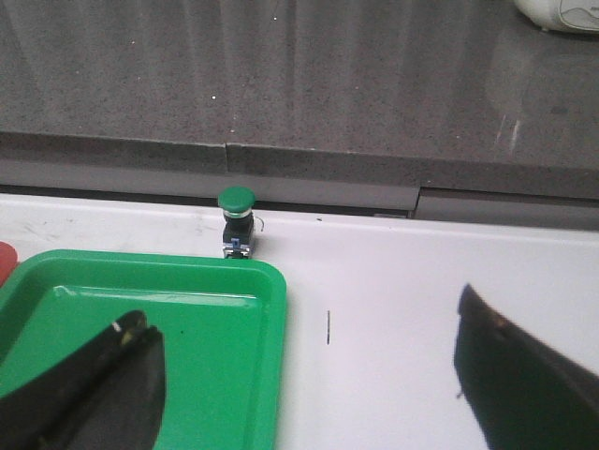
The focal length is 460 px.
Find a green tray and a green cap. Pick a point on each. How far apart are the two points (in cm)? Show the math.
Green tray: pixel (217, 309), depth ~ 45.1 cm
Green cap: pixel (238, 199), depth ~ 46.8 cm
Gap across the image ~ 11.0 cm
Depth gap = 46.8 - 45.1 = 1.7 cm
Total distance = sqrt(gap across the image**2 + depth gap**2) = sqrt(11.0**2 + 1.7**2) = 11.1 cm
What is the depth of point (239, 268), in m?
0.46
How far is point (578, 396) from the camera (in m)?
0.07
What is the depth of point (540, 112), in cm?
59.3
